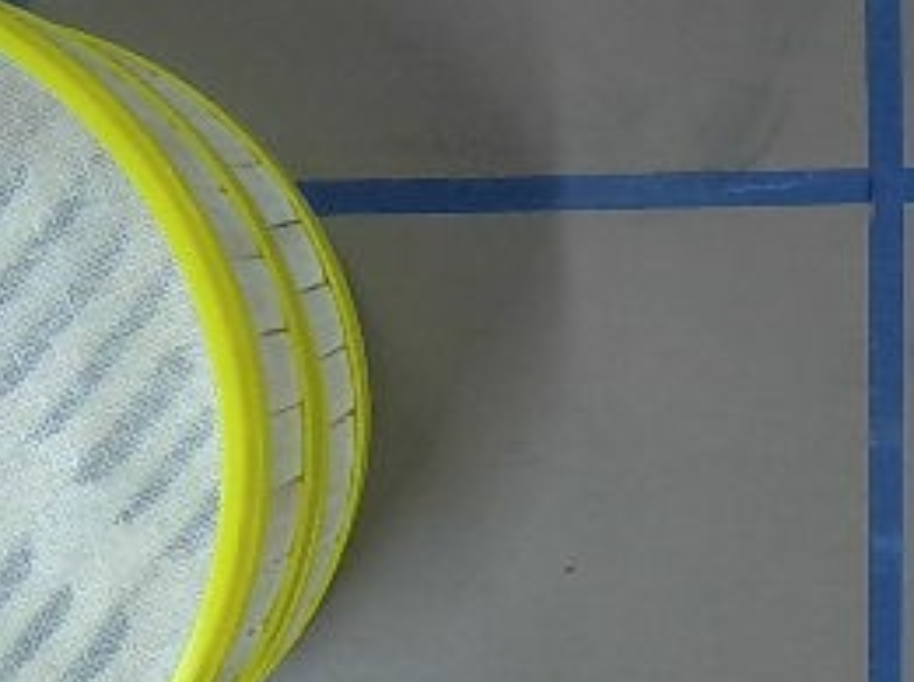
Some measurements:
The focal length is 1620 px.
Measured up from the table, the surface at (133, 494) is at 9.0 centimeters.
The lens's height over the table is 46.2 centimeters.
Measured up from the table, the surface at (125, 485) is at 9.0 centimeters.
